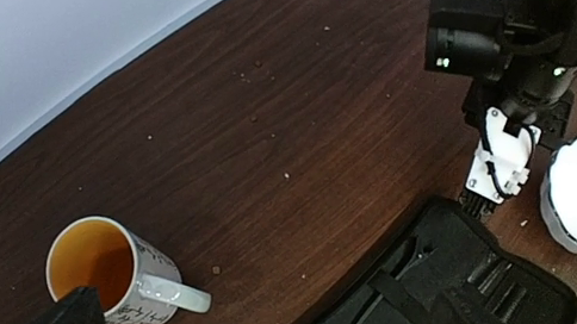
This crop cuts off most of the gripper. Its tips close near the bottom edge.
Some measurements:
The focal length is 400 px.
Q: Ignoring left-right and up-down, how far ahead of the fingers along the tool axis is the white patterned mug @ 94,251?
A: ~0.186 metres
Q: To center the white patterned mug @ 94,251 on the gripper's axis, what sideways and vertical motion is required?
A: left 0.159 metres, then down 0.173 metres
